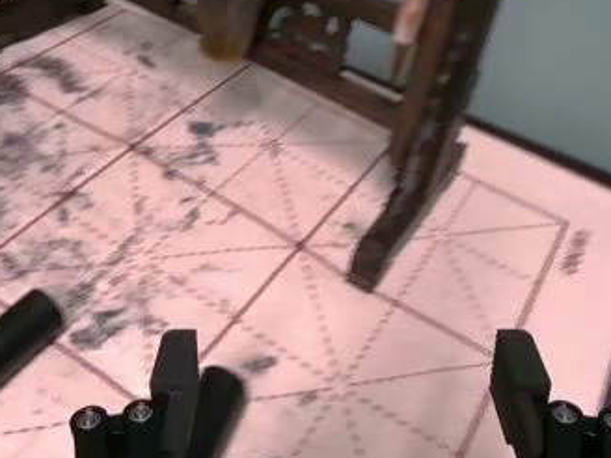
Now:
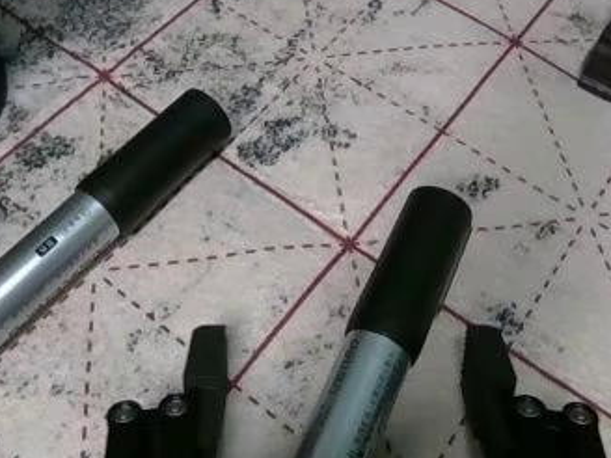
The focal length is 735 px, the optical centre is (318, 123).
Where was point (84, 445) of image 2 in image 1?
out of view
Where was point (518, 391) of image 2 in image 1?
out of view
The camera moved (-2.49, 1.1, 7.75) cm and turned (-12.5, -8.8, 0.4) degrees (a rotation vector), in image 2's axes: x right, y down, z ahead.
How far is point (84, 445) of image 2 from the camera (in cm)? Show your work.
In image 1: out of view, so can't triangulate
Estimated depth ≈ 17.0 cm
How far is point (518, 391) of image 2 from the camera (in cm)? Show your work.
In image 1: out of view, so can't triangulate
Estimated depth ≈ 17.9 cm
